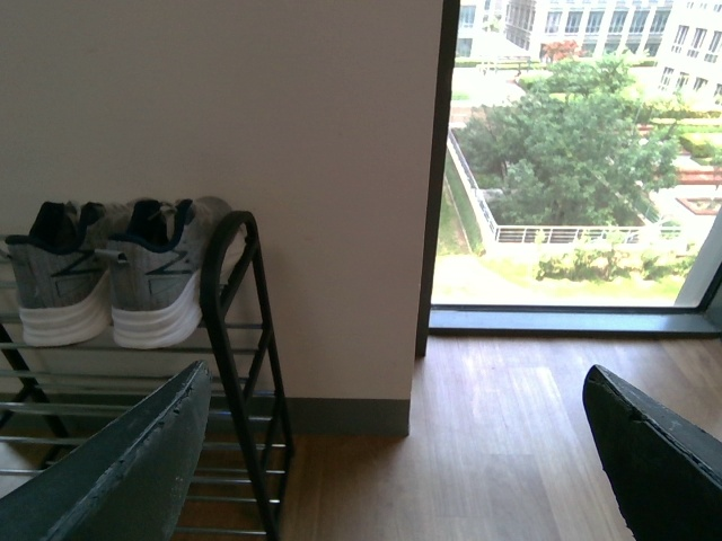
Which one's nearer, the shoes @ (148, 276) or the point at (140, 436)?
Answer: point at (140, 436)
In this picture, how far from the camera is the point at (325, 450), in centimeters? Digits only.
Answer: 92.0
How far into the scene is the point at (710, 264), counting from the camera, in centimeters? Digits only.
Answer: 115.2
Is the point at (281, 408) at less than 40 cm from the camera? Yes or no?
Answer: No
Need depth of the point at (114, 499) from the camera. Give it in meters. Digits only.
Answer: 0.066
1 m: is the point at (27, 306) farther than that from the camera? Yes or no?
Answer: No
